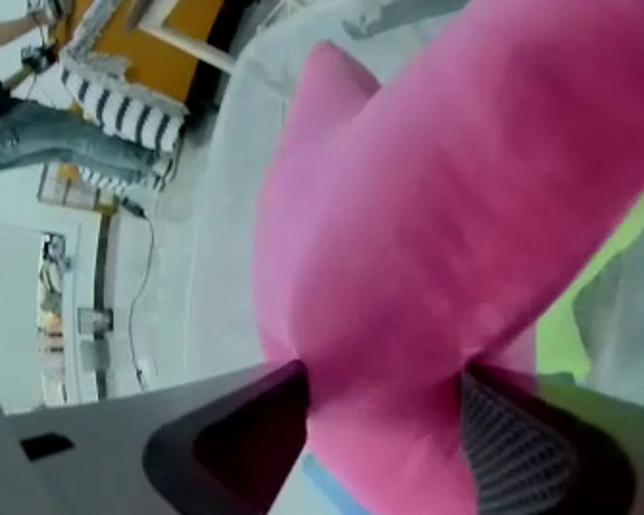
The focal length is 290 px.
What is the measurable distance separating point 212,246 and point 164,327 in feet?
3.62

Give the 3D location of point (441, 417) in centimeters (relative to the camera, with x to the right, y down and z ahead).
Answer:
(4.5, 6.6, 10.5)

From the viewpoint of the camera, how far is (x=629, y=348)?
21.0cm

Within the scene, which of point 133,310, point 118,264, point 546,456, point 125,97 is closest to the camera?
point 546,456

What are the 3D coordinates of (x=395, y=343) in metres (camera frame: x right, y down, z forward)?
(0.022, 0.027, 0.089)

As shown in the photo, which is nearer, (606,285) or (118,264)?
(606,285)

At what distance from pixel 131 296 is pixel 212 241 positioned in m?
1.73

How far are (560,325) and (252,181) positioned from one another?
380mm

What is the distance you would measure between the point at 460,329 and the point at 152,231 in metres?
1.60

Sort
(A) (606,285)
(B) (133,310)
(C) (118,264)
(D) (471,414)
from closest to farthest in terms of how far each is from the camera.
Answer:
(D) (471,414)
(A) (606,285)
(B) (133,310)
(C) (118,264)

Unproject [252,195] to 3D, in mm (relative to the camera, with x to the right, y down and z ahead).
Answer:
(-76, -66, 313)

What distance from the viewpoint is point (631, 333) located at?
207 mm

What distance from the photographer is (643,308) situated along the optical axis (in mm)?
193

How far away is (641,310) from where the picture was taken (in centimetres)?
19.5

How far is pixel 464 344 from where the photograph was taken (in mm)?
95

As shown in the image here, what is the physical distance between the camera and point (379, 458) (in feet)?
0.33

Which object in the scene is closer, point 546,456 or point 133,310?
point 546,456

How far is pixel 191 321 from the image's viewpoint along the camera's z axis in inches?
11.91

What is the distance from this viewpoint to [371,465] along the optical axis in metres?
0.10

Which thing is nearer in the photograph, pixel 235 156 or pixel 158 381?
pixel 235 156

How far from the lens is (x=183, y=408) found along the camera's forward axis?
61 millimetres

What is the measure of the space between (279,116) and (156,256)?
4.128 ft

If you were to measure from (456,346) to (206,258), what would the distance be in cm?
26.5
